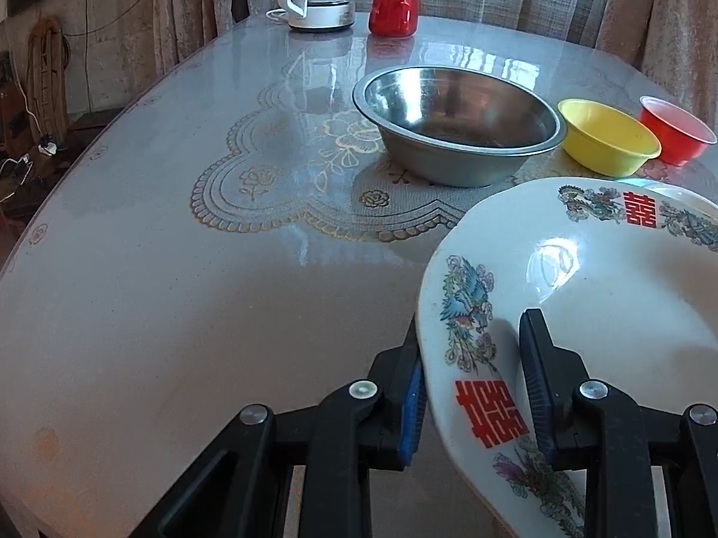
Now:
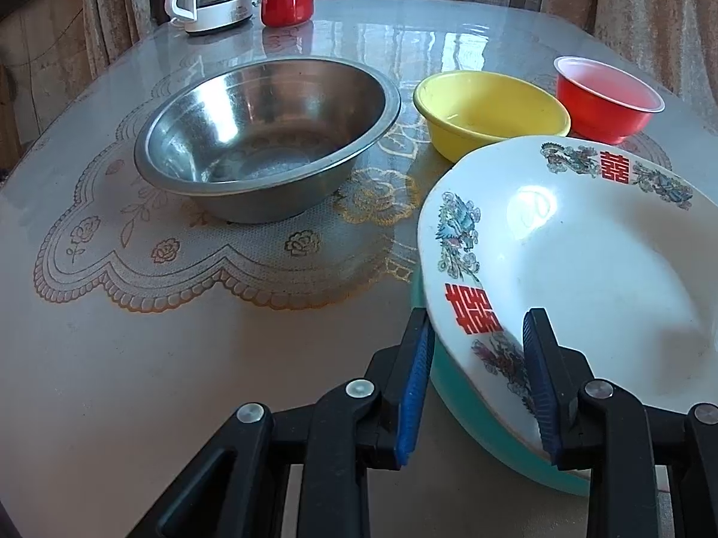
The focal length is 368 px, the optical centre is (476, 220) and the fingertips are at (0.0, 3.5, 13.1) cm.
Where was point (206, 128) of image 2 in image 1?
[399, 105]
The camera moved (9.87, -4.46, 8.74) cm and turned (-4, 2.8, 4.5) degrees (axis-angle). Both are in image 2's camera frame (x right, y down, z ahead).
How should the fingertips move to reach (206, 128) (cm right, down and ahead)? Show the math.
In image 1: (399, 105)
Lens distortion: too large to triangulate
Depth by eye: about 20.4 cm
Right of the camera: about -19.3 cm
Down from the camera: about -6.6 cm
Offset = (right, down, depth) - fingertips = (-19.3, -6.6, 20.4) - (0.0, 3.5, 13.1) = (-19.3, -10.1, 7.3) cm
Between the fingers? no
